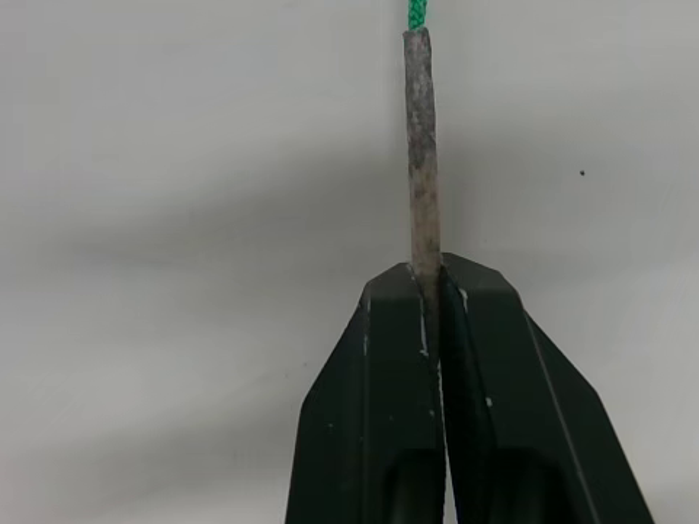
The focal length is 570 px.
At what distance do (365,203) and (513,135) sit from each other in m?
0.031

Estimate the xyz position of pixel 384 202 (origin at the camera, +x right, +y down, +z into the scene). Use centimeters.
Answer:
(0.6, -1.1, 10.2)

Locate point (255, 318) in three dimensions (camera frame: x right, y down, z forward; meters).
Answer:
(-0.017, 0.010, 0.102)

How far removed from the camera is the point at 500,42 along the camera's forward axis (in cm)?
10.3

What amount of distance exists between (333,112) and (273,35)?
0.017 metres

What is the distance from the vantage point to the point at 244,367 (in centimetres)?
10.2

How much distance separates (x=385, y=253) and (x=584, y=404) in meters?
0.046

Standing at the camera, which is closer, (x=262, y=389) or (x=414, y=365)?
(x=414, y=365)

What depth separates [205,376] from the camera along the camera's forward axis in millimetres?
102

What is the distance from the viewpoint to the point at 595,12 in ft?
0.345

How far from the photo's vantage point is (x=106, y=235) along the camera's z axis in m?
0.100

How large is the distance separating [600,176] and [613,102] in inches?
0.58

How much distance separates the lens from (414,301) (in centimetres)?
7.8

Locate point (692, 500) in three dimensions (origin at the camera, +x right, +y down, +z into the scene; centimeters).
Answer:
(6.6, 4.6, 10.7)

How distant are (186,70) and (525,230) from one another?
0.068 m

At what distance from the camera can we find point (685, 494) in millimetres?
107

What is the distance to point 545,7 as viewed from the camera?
10.4 cm

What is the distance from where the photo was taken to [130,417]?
0.101 metres

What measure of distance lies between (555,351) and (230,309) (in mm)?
57

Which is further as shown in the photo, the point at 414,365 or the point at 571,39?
the point at 571,39
